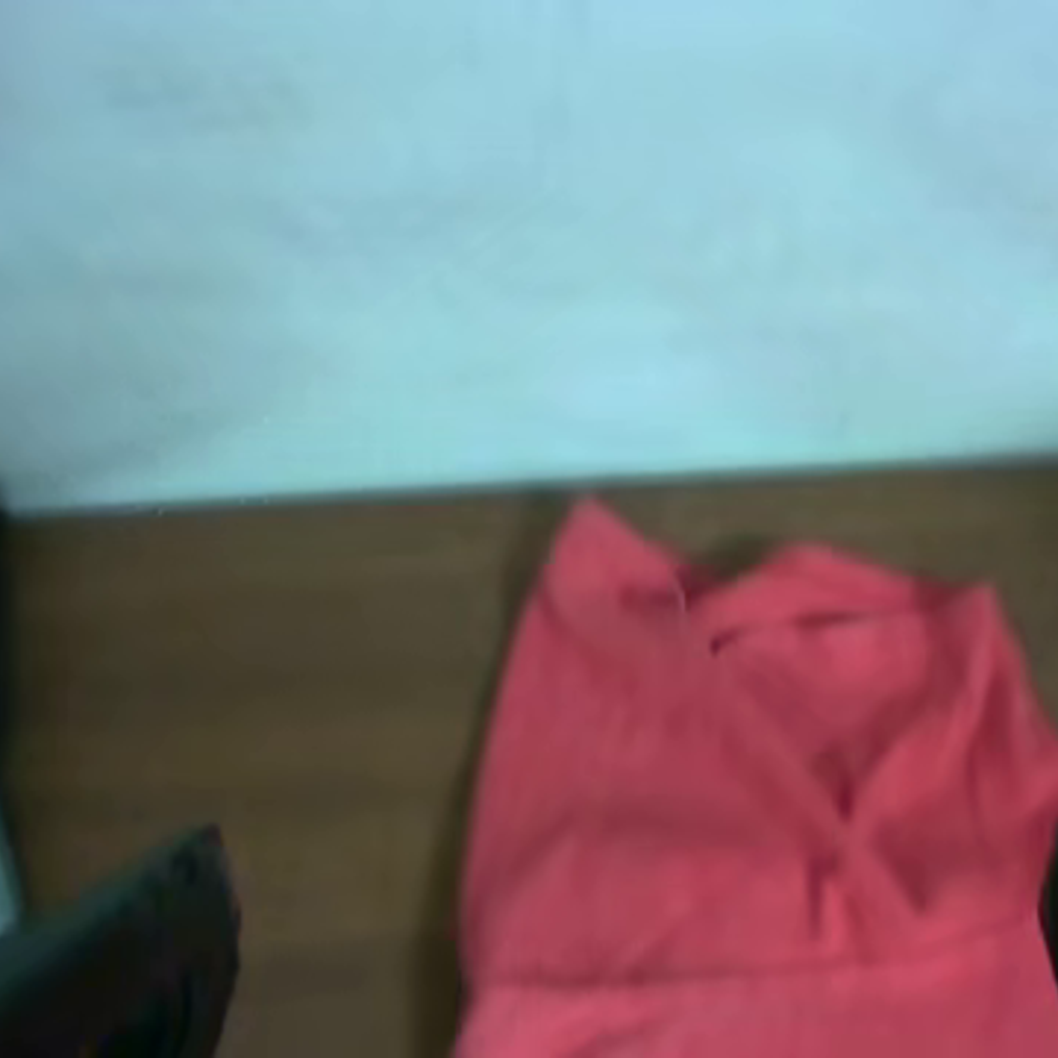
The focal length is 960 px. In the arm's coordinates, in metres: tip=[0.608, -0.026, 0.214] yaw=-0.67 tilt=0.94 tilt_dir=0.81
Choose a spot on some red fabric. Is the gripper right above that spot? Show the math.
Red fabric: at (783, 777)
Going straight down, the gripper lands at: (551, 977)
Gap right in the picture ≈ 0.076 m
Gap up in the picture ≈ 0.064 m
Picture right, in the arm's axes = (cos(yaw), sin(yaw)) = (cos(-0.67), sin(-0.67)) = (0.784, -0.621)
Picture up, in the arm's axes = (-sin(yaw), cos(yaw)) = (0.621, 0.784)
Move = gap right × picture right + gap up × picture up = 0.076 × (0.784, -0.621) + 0.064 × (0.621, 0.784) = (0.099, 0.003) m
Goal = tip + move = (0.608, -0.026) + (0.099, 0.003) = (0.707, -0.023) m
Length of the move = √(0.099² + 0.003²) = 0.099 m
Lined up (within 0.02 m)? 0.099 ≥ 0.02, so no
